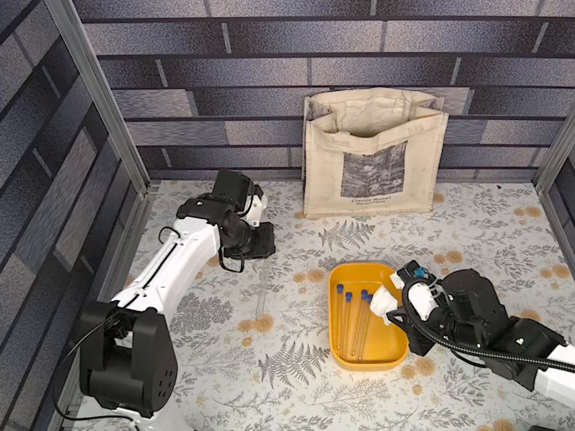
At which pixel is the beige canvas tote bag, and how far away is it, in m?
(365, 151), 0.949 m
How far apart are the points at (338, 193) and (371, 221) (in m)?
0.14
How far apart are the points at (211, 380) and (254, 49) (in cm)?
73.8
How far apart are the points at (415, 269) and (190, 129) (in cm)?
76.3
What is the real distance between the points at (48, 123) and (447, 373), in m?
0.97
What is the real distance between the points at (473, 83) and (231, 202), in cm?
70.0
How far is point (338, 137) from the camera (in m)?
0.93
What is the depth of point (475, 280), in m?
0.60
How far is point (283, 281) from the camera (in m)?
1.02
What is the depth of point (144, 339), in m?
0.46
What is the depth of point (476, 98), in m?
1.07
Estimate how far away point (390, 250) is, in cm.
108.8
